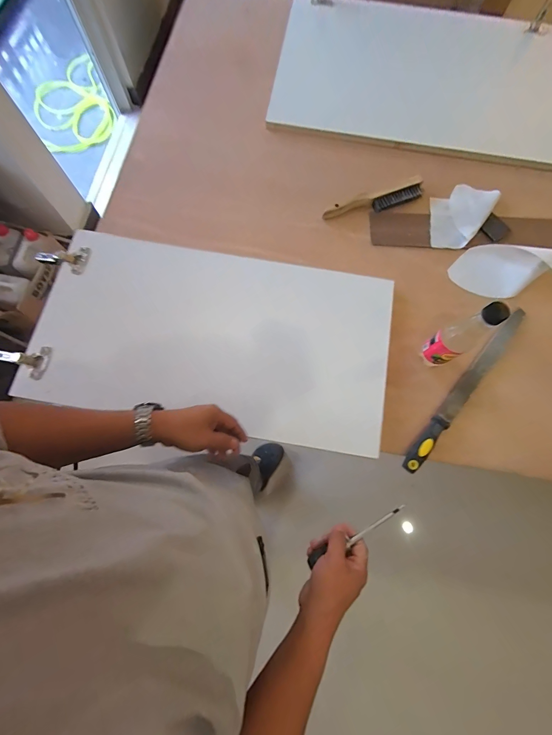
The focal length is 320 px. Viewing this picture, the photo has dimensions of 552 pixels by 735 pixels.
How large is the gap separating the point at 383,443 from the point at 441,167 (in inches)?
25.72

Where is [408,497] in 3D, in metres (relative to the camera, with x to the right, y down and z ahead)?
(0.440, 0.434, 1.076)

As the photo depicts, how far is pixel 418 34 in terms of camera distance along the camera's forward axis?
935 mm

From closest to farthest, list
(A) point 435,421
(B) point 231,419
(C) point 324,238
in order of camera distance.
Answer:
1. (B) point 231,419
2. (A) point 435,421
3. (C) point 324,238

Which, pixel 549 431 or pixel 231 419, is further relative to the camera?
pixel 549 431

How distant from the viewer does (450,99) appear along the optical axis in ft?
3.377

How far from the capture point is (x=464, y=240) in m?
0.698

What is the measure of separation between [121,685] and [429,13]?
147.5 cm

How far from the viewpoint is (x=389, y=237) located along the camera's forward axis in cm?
70.8

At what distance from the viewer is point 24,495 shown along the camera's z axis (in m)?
0.216

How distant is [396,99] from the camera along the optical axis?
103.8 cm

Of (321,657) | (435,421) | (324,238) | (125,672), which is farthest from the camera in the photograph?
(324,238)

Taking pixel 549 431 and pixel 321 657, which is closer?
pixel 321 657

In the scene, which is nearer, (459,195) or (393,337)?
(393,337)

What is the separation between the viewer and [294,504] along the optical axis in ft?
3.877

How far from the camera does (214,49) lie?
2.872 feet

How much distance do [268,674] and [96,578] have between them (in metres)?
0.298

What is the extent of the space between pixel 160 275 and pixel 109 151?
1654 millimetres

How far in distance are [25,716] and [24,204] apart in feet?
5.572

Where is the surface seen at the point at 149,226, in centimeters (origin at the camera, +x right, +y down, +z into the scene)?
(-28.1, -31.4, 71.7)

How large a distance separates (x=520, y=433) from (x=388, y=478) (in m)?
0.580

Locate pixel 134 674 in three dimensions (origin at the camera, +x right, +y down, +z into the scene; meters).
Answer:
(-0.090, 0.196, 0.206)

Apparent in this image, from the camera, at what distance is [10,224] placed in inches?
55.64
